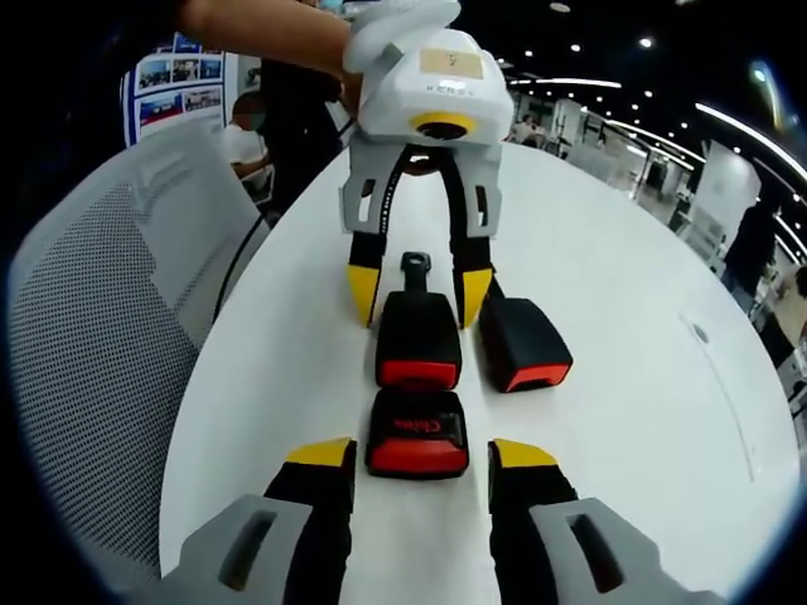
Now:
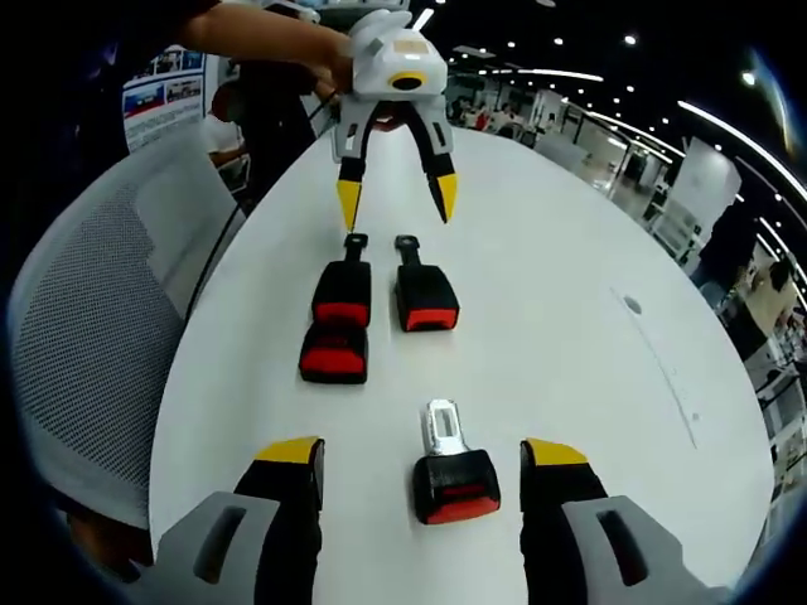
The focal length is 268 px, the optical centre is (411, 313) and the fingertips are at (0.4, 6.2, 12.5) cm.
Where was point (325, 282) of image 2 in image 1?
[392, 324]
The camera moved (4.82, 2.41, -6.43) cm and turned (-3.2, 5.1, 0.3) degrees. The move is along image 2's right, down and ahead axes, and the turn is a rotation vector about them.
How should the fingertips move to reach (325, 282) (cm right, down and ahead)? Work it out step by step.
Same point in image 1: (392, 324)
Lens distortion: small
Without the rotation = (392, 324) rotated by (3.2, -5.1, -0.3) degrees = (368, 309)
Disparity in x = 368 − 325 = 43 px
Pixels from centre = 368 − 411 = -43 px
Depth = (focal length × move right − pixels from centre × move ahead) / disparity = (268 × 4.82 − (-43) × (-6.43)) / 43 = (1291.76 − 276.49) / 43 = 1015.27 / 43 = 23.6 cm
Right of the camera ≈ -7.8 cm
Down from the camera ≈ -2.7 cm
From the fingertips = (right, down, depth) − fingertips = (-7.8, -2.7, 23.6) − (0.4, 6.2, 12.5) = (-8.2, -8.9, 11.1) cm
Between the fingers? no
